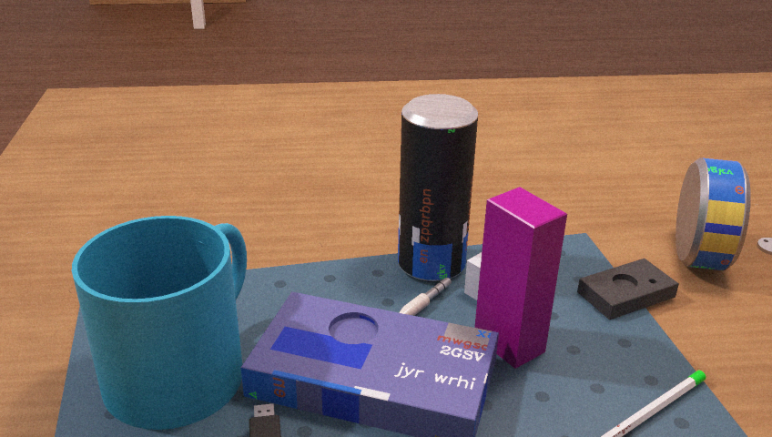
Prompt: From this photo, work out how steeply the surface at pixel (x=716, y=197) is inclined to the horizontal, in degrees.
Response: 44

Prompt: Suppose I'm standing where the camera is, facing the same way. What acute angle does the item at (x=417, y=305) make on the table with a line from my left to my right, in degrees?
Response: 50

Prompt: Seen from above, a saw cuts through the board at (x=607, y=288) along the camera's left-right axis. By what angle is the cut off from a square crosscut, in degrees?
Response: 63

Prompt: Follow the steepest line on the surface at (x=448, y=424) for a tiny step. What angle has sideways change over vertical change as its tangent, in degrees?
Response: 0

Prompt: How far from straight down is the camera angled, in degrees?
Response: 58

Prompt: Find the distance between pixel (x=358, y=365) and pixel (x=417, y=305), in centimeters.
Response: 9

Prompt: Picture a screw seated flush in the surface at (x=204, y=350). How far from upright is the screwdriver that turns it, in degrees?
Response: 90

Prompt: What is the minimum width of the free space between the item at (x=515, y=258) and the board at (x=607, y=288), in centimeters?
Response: 6

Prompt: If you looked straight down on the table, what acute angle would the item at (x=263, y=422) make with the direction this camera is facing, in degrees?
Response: 10

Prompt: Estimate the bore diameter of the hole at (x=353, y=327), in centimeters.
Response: 3

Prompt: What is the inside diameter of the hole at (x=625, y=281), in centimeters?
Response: 2

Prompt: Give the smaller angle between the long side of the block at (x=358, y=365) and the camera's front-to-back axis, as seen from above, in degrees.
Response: 74

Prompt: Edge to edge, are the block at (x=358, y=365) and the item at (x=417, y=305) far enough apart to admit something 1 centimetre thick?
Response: yes

